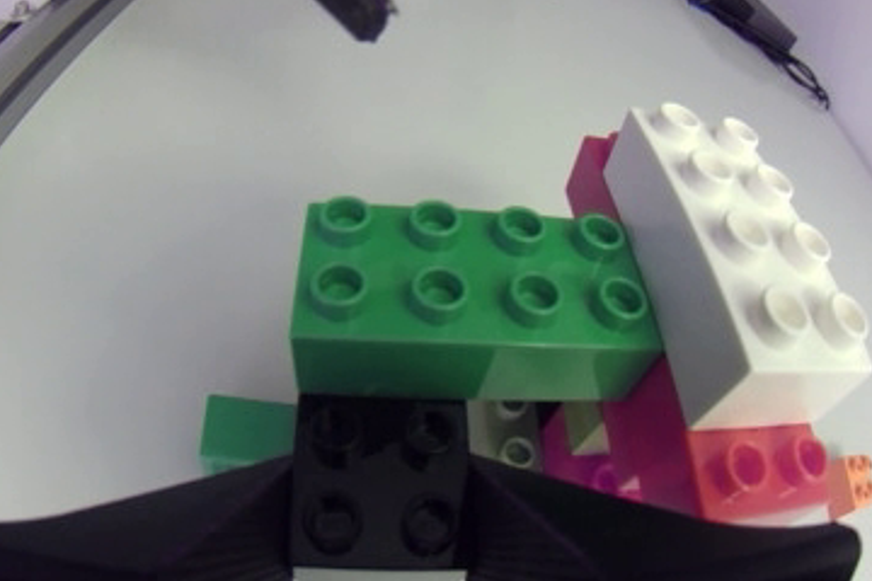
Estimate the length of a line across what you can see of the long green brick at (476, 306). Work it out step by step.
Actual span ~ 3.6 cm
Opposite edges: (473, 398), (481, 209)
Span in pixels = sqrt((481 - 473)**2 + (398 - 209)**2) = 189 px
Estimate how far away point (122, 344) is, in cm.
17.9
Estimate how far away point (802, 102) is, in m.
0.58
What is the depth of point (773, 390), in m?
0.07
